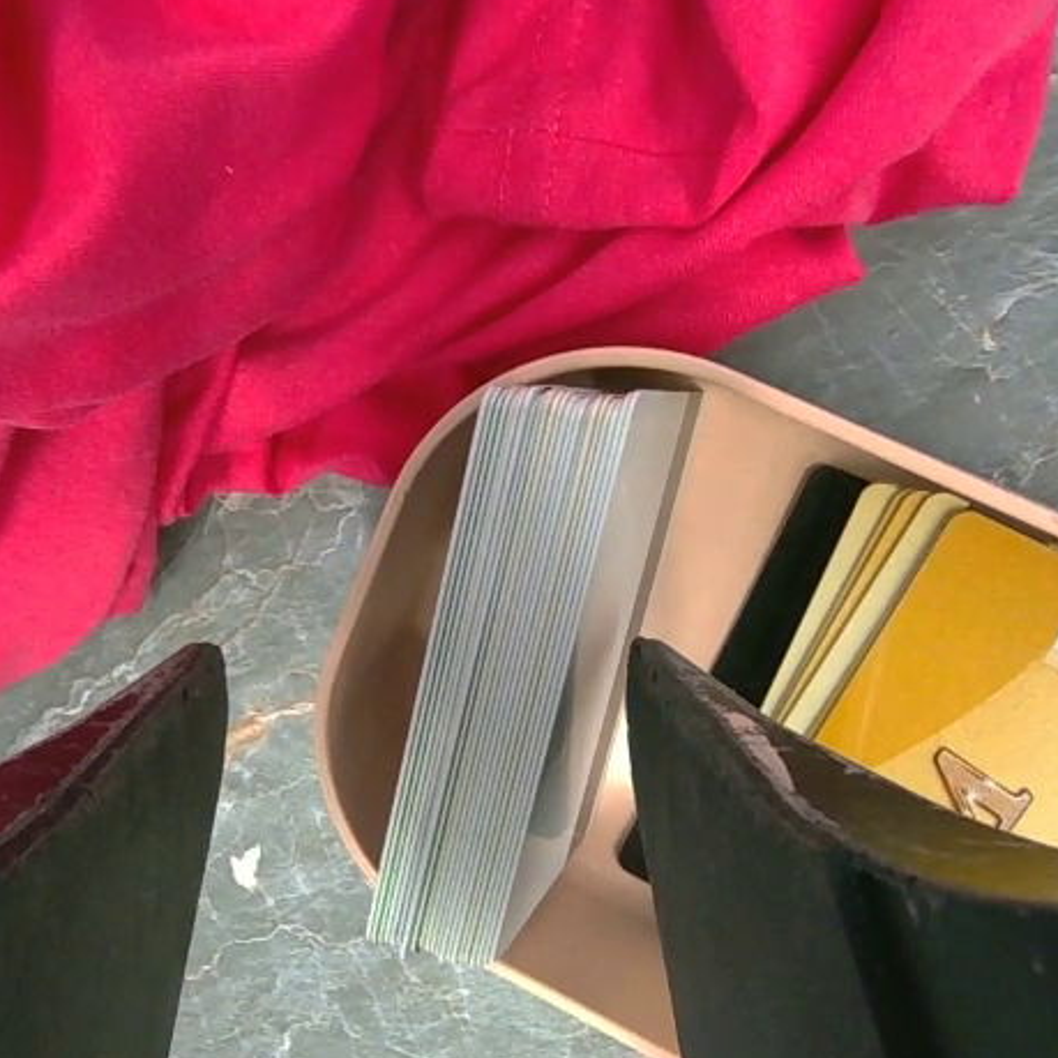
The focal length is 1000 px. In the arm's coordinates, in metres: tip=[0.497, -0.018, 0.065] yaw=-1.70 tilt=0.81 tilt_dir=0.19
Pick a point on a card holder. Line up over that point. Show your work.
Card holder: pixel (586, 960)
Spot straight below the gripper: (422, 662)
Offset right in the image ≈ 0.022 m
Offset up in the image ≈ -0.055 m
Image right, in the arm's axes = (cos(yaw), sin(yaw)) = (cos(-1.70), sin(-1.70)) = (-0.129, -0.992)
Image up, in the arm's axes = (-sin(yaw), cos(yaw)) = (0.992, -0.129)
Move = offset right · image right + offset up · image up = 0.022 · (-0.129, -0.992) + (-0.055) · (0.992, -0.129) = (-0.057, -0.015) m
Goal = tip + move = (0.497, -0.018) + (-0.057, -0.015) = (0.440, -0.033) m
Distance to move = √((-0.057)² + (-0.015)²) = 0.059 m
Lined up already (within 0.02 m)? 0.059 ≥ 0.02, so no
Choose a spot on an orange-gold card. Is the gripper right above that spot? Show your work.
Orange-gold card: pixel (1047, 701)
Spot straight below the gripper: (422, 662)
Offset right in the image ≈ 0.091 m
Offset up in the image ≈ -0.007 m
Image right, in the arm's axes = (cos(yaw), sin(yaw)) = (cos(-1.70), sin(-1.70)) = (-0.129, -0.992)
Image up, in the arm's axes = (-sin(yaw), cos(yaw)) = (0.992, -0.129)
Move = offset right · image right + offset up · image up = 0.091 · (-0.129, -0.992) + (-0.007) · (0.992, -0.129) = (-0.019, -0.089) m
Goal = tip + move = (0.497, -0.018) + (-0.019, -0.089) = (0.478, -0.107) m
Distance to move = √((-0.019)² + (-0.089)²) = 0.091 m
Lined up (within 0.02 m)? 0.091 ≥ 0.02, so no
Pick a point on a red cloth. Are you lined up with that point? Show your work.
Red cloth: pixel (123, 236)
Spot straight below the gripper: (422, 662)
Offset right in the image ≈ -0.026 m
Offset up in the image ≈ 0.058 m
Image right, in the arm's axes = (cos(yaw), sin(yaw)) = (cos(-1.70), sin(-1.70)) = (-0.129, -0.992)
Image up, in the arm's axes = (-sin(yaw), cos(yaw)) = (0.992, -0.129)
Move = offset right · image right + offset up · image up = -0.026 · (-0.129, -0.992) + 0.058 · (0.992, -0.129) = (0.061, 0.018) m
Goal = tip + move = (0.497, -0.018) + (0.061, 0.018) = (0.558, 0.000) m
Distance to move = √(0.061² + 0.018²) = 0.064 m
Lined up (within 0.02 m)? 0.064 ≥ 0.02, so no
